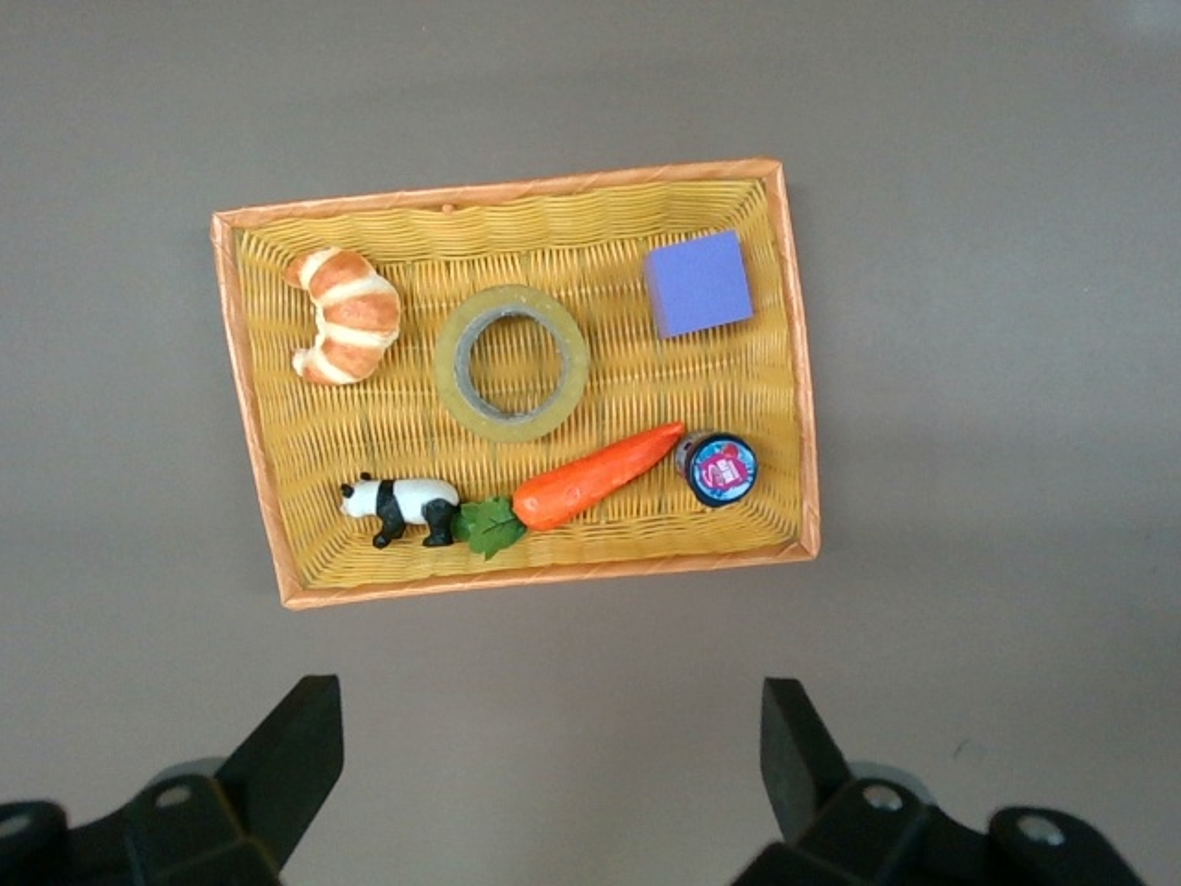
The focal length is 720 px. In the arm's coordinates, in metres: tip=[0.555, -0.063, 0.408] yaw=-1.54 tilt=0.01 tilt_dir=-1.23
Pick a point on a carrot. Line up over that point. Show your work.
Carrot: pixel (560, 493)
Where the gripper would land: (577, 492)
Gap right in the picture ≈ -0.013 m
Gap up in the picture ≈ -0.001 m
Picture right, in the arm's axes = (cos(yaw), sin(yaw)) = (cos(-1.54), sin(-1.54)) = (0.031, -1.000)
Picture up, in the arm's axes = (-sin(yaw), cos(yaw)) = (1.000, 0.031)
Move = gap right × picture right + gap up × picture up = -0.013 × (0.031, -1.000) + (-0.001) × (1.000, 0.031) = (-0.001, 0.013) m
New position = tip + move = (0.555, -0.063) + (-0.001, 0.013) = (0.554, -0.050) m
Length of the move = √((-0.001)² + 0.013²) = 0.013 m
Already lined up (within 0.02 m)? 0.013 < 0.02, so yes
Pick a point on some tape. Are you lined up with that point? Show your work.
Tape: pixel (499, 303)
Where the gripper would land: (577, 492)
Gap right in the picture ≈ -0.053 m
Gap up in the picture ≈ 0.139 m
Picture right, in the arm's axes = (cos(yaw), sin(yaw)) = (cos(-1.54), sin(-1.54)) = (0.031, -1.000)
Picture up, in the arm's axes = (-sin(yaw), cos(yaw)) = (1.000, 0.031)
Move = gap right × picture right + gap up × picture up = -0.053 × (0.031, -1.000) + 0.139 × (1.000, 0.031) = (0.137, 0.057) m
New position = tip + move = (0.555, -0.063) + (0.137, 0.057) = (0.692, -0.006) m
Length of the move = √(0.137² + 0.057²) = 0.148 m
Lined up (within 0.02 m)? 0.148 ≥ 0.02, so no
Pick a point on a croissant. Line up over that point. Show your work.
Croissant: pixel (358, 305)
Where the gripper would land: (577, 492)
Gap right in the picture ≈ -0.151 m
Gap up in the picture ≈ 0.139 m
Picture right, in the arm's axes = (cos(yaw), sin(yaw)) = (cos(-1.54), sin(-1.54)) = (0.031, -1.000)
Picture up, in the arm's axes = (-sin(yaw), cos(yaw)) = (1.000, 0.031)
Move = gap right × picture right + gap up × picture up = -0.151 × (0.031, -1.000) + 0.139 × (1.000, 0.031) = (0.134, 0.155) m
New position = tip + move = (0.555, -0.063) + (0.134, 0.155) = (0.689, 0.092) m
Length of the move = √(0.134² + 0.155²) = 0.205 m
Already lined up (within 0.02 m)? 0.205 ≥ 0.02, so no
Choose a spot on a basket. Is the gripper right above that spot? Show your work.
Basket: pixel (572, 239)
Where the gripper would land: (577, 492)
Gap right in the picture ≈ 0.000 m
Gap up in the picture ≈ 0.190 m
Picture right, in the arm's axes = (cos(yaw), sin(yaw)) = (cos(-1.54), sin(-1.54)) = (0.031, -1.000)
Picture up, in the arm's axes = (-sin(yaw), cos(yaw)) = (1.000, 0.031)
Move = gap right × picture right + gap up × picture up = 0.000 × (0.031, -1.000) + 0.190 × (1.000, 0.031) = (0.190, 0.006) m
New position = tip + move = (0.555, -0.063) + (0.190, 0.006) = (0.745, -0.057) m
Length of the move = √(0.190² + 0.006²) = 0.190 m
Lined up (within 0.02 m)? 0.190 ≥ 0.02, so no
